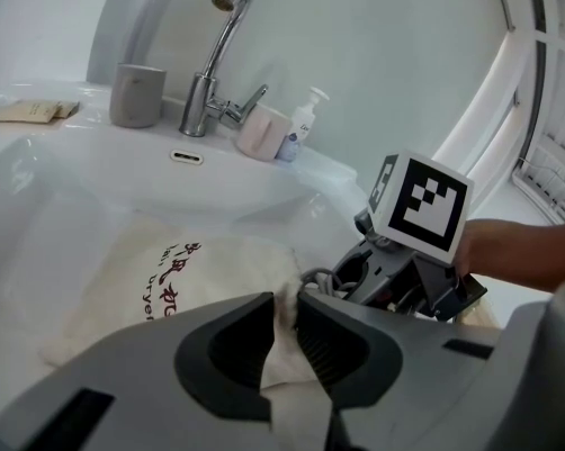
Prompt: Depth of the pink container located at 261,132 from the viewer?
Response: About 26.5cm

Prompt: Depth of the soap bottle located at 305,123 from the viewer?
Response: About 31.4cm

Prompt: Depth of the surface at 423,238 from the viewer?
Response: About 9.6cm

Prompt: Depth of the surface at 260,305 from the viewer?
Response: About 9.0cm

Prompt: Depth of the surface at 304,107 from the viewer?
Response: About 30.1cm

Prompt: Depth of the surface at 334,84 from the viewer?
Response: About 43.0cm

